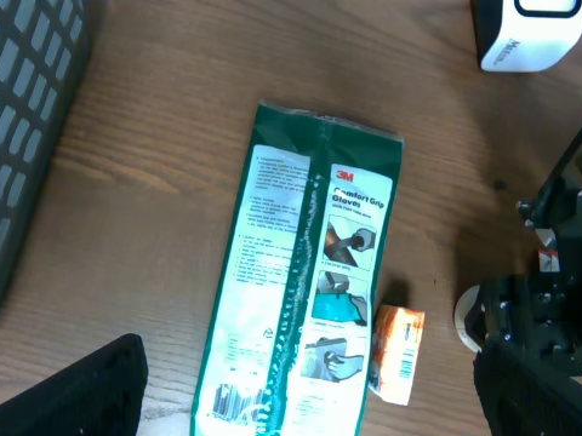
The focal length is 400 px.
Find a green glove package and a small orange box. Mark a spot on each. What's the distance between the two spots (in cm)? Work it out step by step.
Green glove package: pixel (283, 380), depth ≈ 31.1 cm
Small orange box: pixel (398, 321), depth ≈ 32.3 cm
Offset in the image plane ≈ 10.3 cm
Depth offset = 32.3 − 31.1 = 1.2 cm
Total distance = √(offset in the image plane² + depth offset²) = √(10.3² + 1.2²) = 10.4 cm
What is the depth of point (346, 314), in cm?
32.3
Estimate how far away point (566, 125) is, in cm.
43.3
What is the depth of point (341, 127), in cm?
35.8
